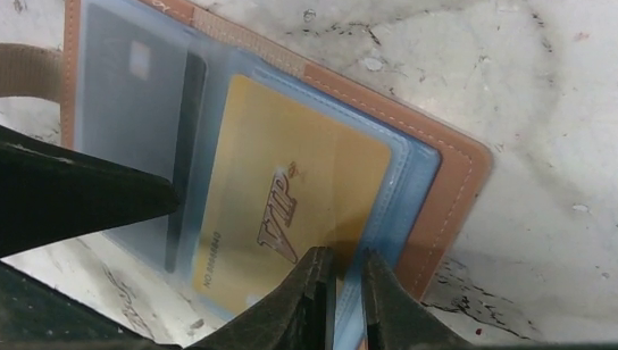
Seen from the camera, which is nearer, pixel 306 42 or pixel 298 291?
pixel 298 291

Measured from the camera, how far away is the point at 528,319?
13.3cm

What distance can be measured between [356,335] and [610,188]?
96mm

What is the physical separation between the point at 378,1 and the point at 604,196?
7.5 centimetres

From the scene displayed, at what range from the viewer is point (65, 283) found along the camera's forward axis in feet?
0.886

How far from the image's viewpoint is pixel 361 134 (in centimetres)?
14.2

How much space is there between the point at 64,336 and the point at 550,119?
0.945 ft

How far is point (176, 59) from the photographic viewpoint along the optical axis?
0.565 ft

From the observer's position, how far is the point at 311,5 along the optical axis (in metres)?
0.140

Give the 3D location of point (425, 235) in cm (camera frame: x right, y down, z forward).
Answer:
(3.4, 1.8, 14.1)

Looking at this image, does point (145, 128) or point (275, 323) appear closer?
point (275, 323)

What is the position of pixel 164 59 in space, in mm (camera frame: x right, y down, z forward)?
(-48, -39, 175)

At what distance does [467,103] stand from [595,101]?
30 millimetres

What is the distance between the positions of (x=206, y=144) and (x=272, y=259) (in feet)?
0.150

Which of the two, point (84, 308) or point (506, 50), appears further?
point (84, 308)

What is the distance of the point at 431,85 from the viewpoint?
128 mm

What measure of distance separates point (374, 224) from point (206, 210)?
0.222 feet

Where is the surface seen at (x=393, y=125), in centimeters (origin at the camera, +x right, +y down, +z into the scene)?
(2.4, -1.4, 13.6)

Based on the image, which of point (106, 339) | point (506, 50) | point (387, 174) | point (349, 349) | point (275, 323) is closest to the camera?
point (275, 323)

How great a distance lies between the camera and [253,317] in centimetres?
9.3

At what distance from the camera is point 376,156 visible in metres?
0.141

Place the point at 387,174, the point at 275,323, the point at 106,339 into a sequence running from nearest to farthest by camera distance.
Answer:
the point at 275,323 → the point at 387,174 → the point at 106,339

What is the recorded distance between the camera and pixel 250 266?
0.593ft
